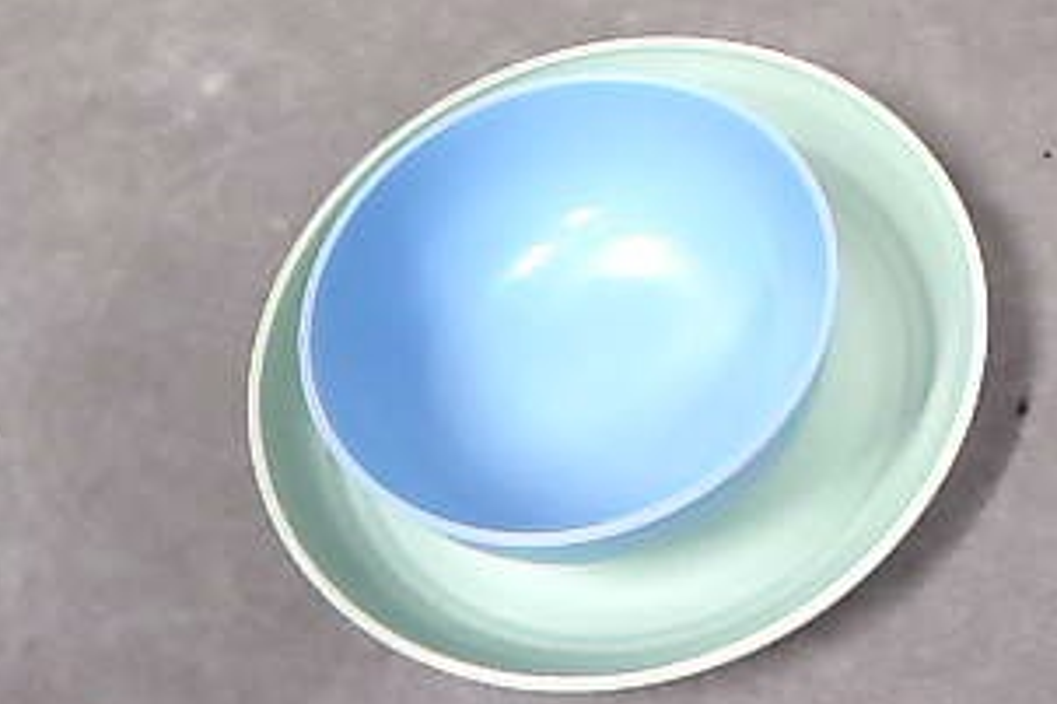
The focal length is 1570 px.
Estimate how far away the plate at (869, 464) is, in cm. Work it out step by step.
Physical span: about 20.0 cm
Edges: (250, 366), (985, 366)
Apparent span = 985 - 250 = 735 px
Distance = focal length * physical span / apparent span = 1570 * 20.0 / 735 = 42.7 cm
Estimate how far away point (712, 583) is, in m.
0.405
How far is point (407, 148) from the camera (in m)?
0.420
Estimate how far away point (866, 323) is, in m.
0.435
